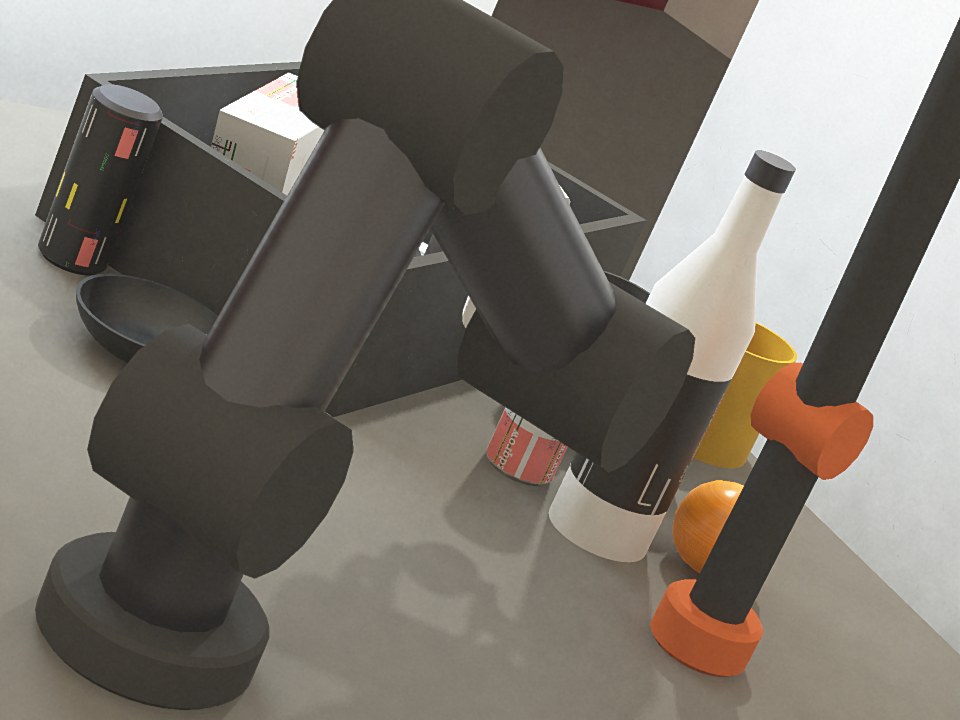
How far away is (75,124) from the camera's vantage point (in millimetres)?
1777

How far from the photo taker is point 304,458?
124.5 centimetres

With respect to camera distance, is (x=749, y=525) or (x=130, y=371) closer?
(x=130, y=371)

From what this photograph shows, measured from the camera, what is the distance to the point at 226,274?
1.727 m

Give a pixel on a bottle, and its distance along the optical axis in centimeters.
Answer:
[722, 334], 160.3 centimeters

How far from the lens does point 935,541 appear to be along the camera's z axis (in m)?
2.115

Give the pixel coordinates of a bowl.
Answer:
[135,311]

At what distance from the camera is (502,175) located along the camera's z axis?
1.268 metres

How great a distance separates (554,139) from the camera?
5127mm

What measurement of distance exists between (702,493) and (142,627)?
0.536 m

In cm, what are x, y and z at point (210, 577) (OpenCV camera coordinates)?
(-14.5, 11.7, 127.7)

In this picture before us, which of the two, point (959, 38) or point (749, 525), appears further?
point (749, 525)

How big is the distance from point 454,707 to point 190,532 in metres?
0.230

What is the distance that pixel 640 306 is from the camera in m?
1.393

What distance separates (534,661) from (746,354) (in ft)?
1.490

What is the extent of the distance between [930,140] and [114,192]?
0.607 m

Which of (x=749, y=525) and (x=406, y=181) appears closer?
(x=406, y=181)

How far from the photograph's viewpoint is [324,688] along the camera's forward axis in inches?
53.70

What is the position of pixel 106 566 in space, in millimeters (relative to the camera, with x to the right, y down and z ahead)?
(-204, 113, 1299)
